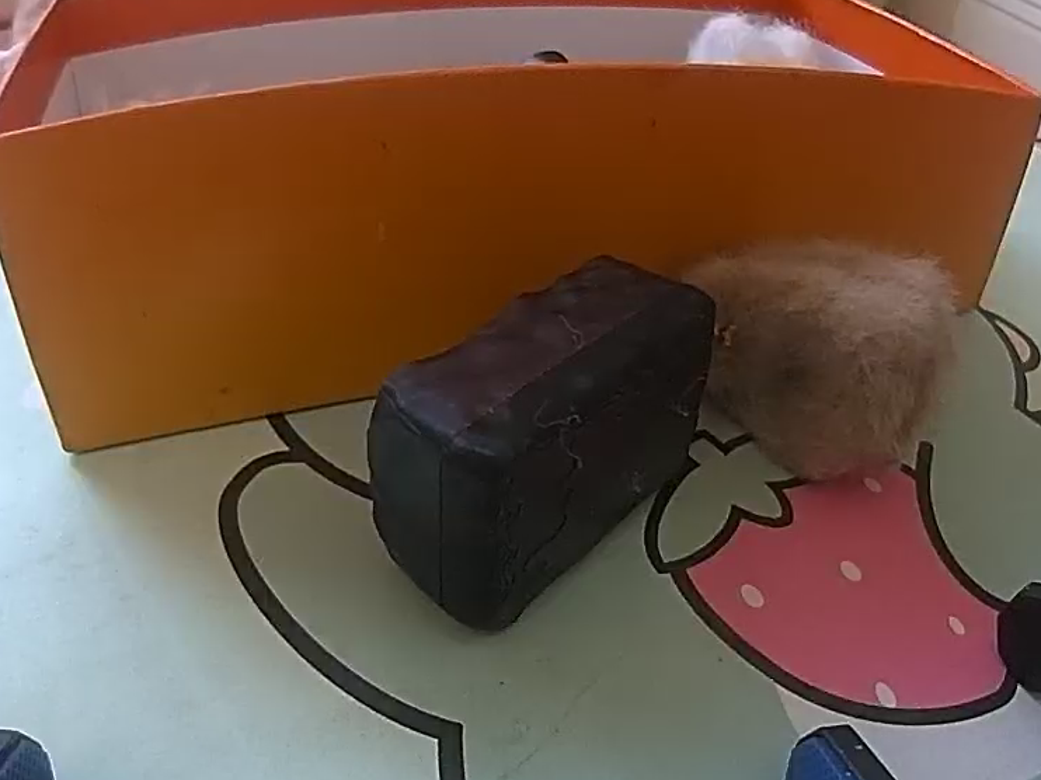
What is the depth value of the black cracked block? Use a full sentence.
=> The camera is separated from the black cracked block by 10.9 cm.
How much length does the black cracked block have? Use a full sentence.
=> At full length, the black cracked block measures close to 6.4 cm.
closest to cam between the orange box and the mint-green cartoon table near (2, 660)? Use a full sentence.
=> Comparing how far the orange box and the mint-green cartoon table are from the camera, the nearer is the mint-green cartoon table.
